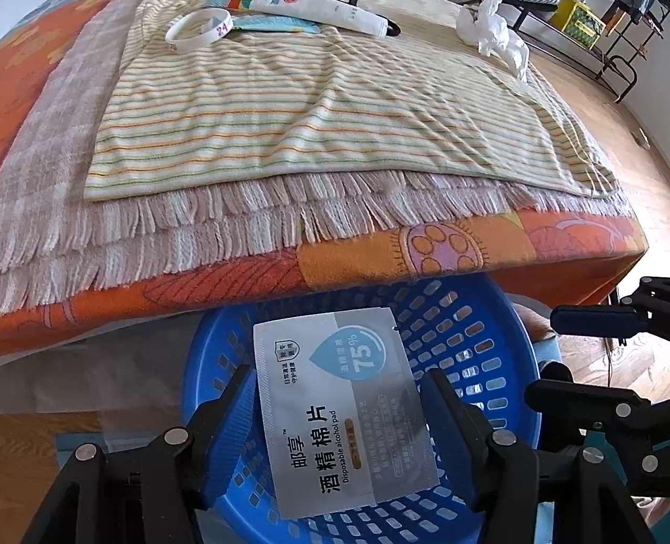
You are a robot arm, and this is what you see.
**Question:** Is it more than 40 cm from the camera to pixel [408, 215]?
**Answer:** Nope

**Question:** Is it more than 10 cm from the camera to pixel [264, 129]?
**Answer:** Yep

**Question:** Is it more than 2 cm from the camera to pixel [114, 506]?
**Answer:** Yep

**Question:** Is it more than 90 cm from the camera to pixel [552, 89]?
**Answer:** Nope

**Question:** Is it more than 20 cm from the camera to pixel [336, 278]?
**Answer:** Nope

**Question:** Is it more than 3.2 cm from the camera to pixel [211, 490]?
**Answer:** Yep

